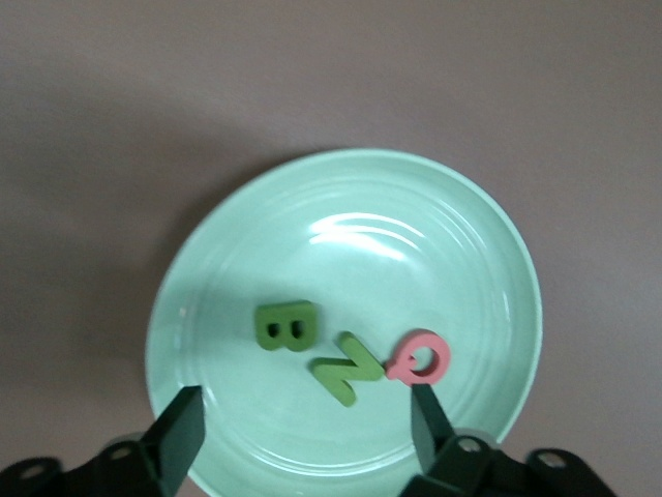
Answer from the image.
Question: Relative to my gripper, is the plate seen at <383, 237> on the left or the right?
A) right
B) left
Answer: A

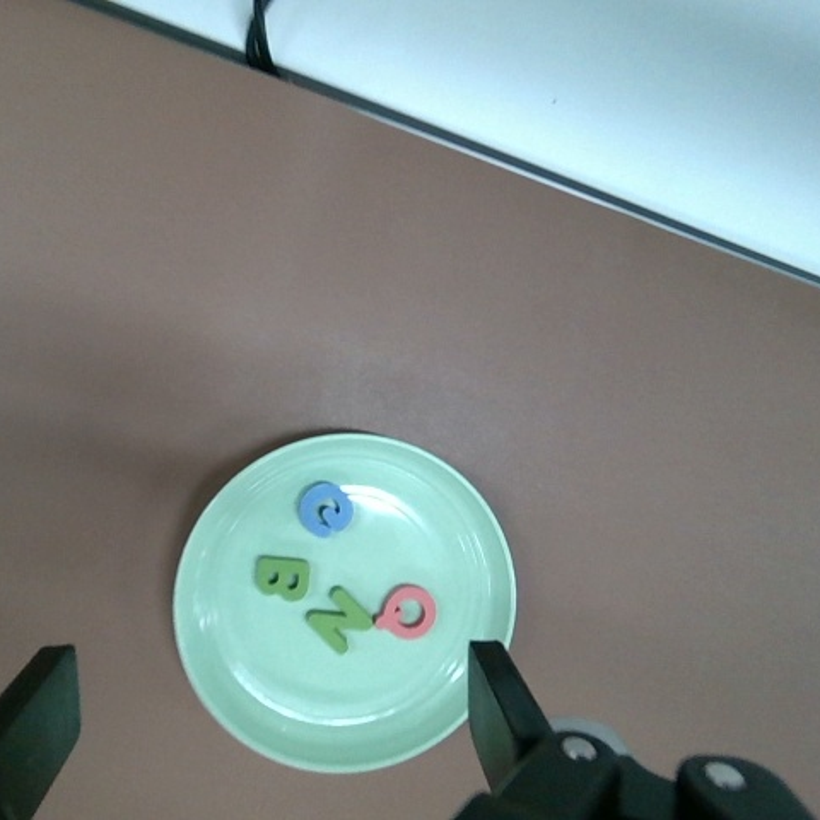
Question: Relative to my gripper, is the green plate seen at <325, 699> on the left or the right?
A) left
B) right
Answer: B

